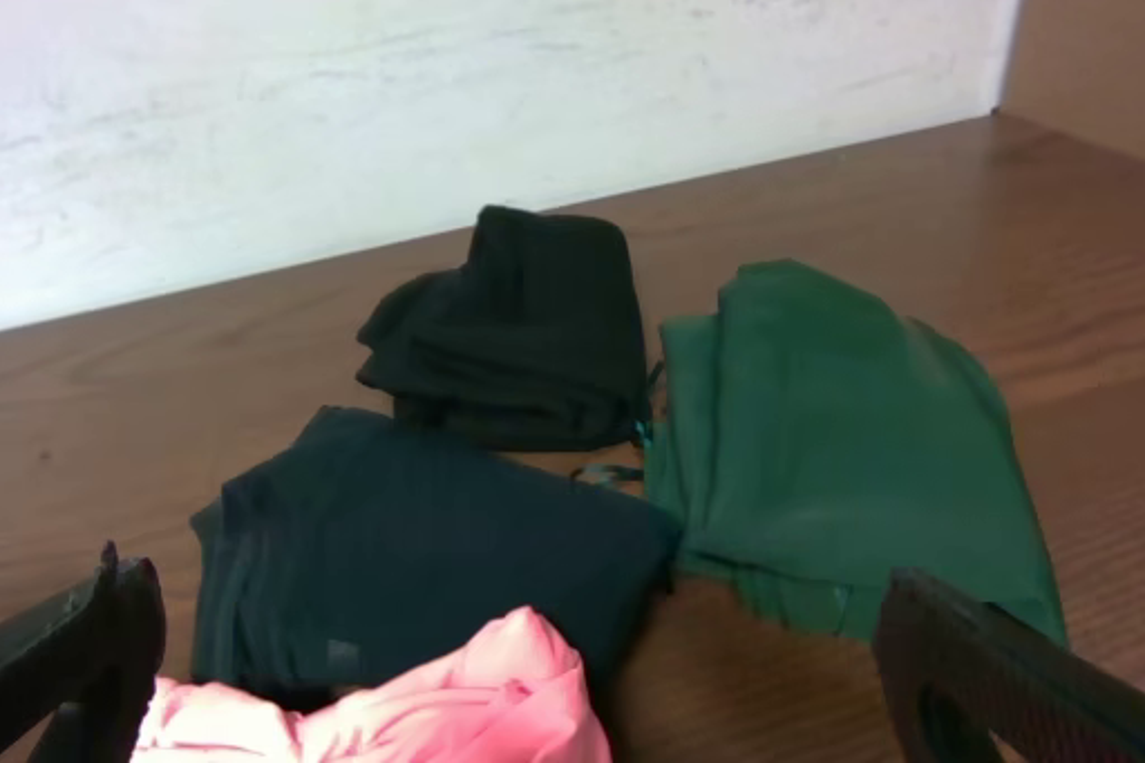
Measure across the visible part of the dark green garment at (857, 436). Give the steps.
Actual size ≈ 13.7 cm
Endpoints: (853, 636), (860, 292)
Apparent size = √((860 − 853)² + (636 − 292)²) = 344 px
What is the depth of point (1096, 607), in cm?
25.4
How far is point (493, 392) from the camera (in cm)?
34.2
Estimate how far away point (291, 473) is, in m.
0.341
